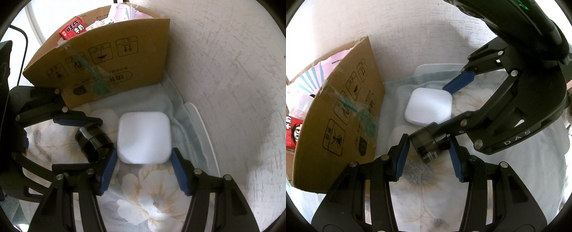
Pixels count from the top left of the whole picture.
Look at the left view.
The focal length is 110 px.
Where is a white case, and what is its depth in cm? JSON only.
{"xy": [143, 137], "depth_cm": 11.8}
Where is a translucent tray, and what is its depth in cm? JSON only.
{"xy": [199, 126], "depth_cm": 11.3}
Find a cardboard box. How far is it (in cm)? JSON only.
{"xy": [107, 58], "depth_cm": 10.5}
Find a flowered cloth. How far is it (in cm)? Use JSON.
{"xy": [152, 192], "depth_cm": 10.5}
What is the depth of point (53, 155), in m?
0.122
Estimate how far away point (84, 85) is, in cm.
12.5
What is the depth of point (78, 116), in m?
0.101
